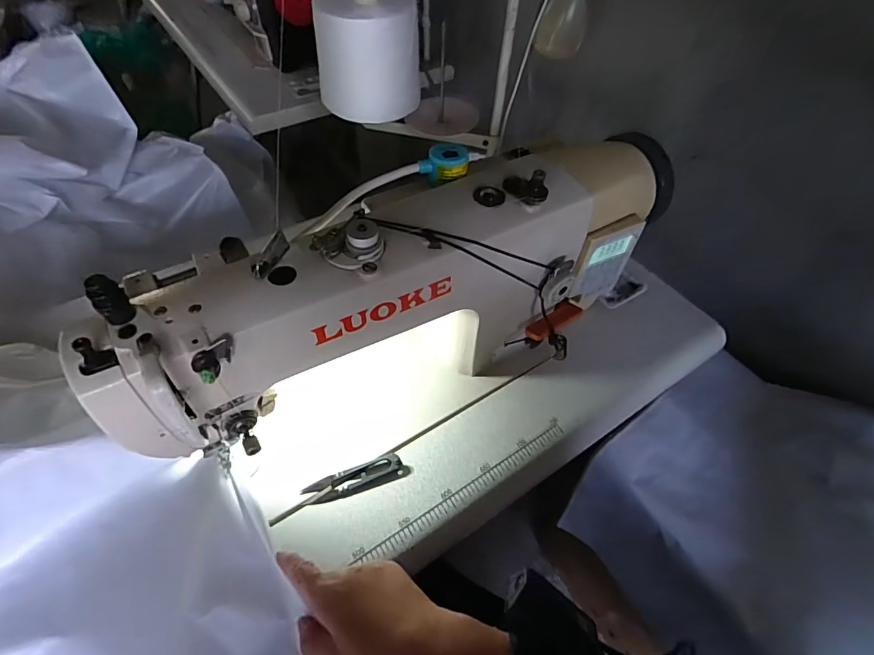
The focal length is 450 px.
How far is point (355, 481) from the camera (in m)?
0.45
